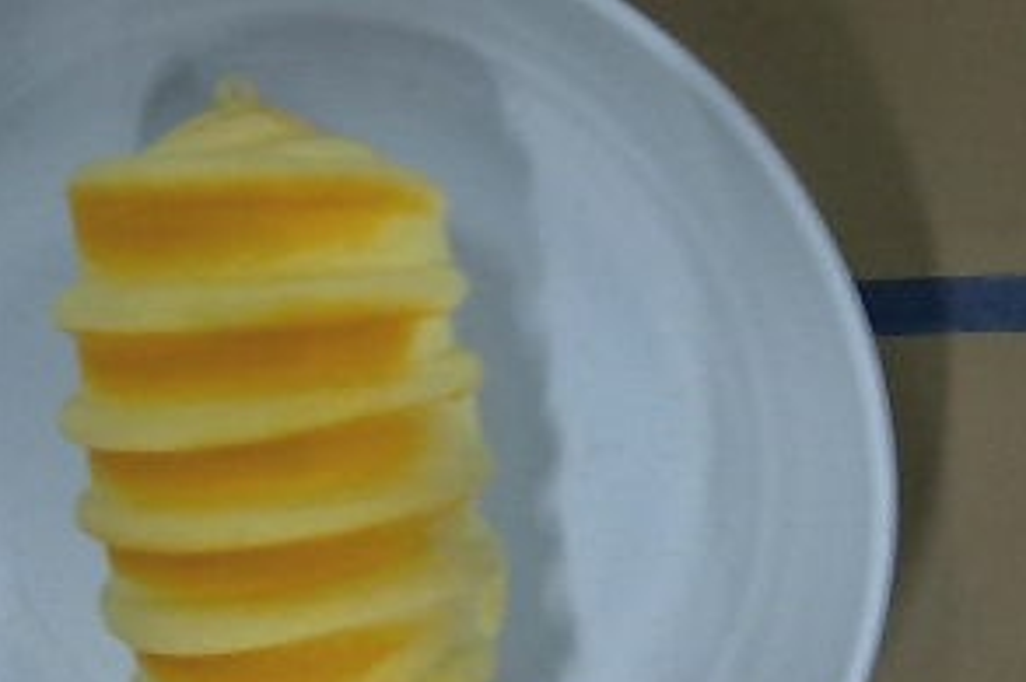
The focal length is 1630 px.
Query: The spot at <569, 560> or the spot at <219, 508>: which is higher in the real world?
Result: the spot at <219, 508>
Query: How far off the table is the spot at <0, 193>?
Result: 0.0 in
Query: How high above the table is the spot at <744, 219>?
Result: 0.7 in
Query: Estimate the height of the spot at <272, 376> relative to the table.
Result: 1.7 in
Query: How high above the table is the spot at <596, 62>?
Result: 0.7 in
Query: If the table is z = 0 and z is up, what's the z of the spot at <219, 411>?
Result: 1.9 in
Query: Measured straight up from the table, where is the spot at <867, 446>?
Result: 1.1 in
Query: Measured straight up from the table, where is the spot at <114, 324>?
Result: 1.8 in
